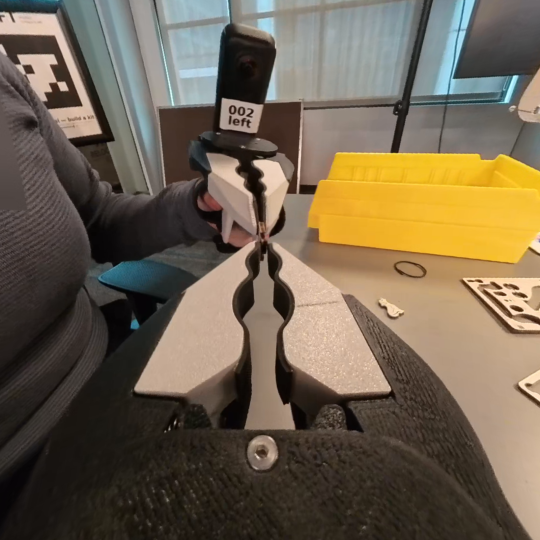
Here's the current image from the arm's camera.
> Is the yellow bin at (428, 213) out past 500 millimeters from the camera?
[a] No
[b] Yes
a
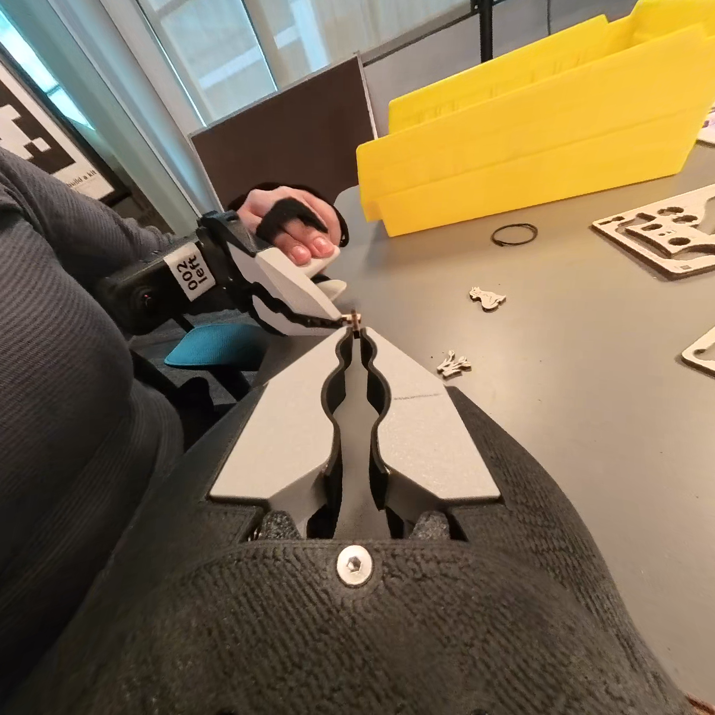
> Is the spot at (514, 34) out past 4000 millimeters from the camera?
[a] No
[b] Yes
a
